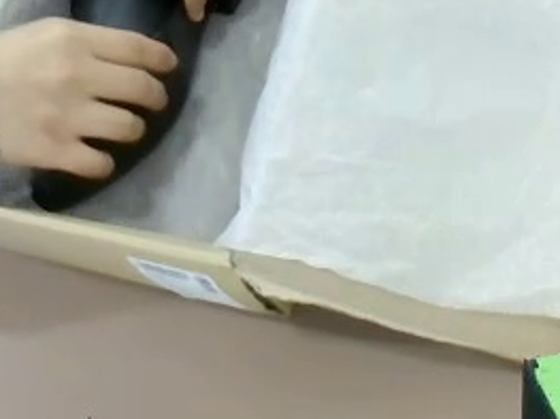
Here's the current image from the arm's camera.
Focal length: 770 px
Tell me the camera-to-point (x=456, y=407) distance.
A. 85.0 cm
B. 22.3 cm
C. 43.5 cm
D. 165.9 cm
C
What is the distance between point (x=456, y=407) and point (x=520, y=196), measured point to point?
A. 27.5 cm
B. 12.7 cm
B
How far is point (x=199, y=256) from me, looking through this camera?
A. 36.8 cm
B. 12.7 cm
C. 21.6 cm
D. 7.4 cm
A
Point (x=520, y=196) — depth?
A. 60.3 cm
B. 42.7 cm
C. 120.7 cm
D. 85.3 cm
B
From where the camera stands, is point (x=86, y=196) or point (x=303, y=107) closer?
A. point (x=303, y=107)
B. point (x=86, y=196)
A
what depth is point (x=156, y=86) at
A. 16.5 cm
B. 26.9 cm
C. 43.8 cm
C
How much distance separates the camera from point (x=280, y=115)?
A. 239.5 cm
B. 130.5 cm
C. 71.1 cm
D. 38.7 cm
D
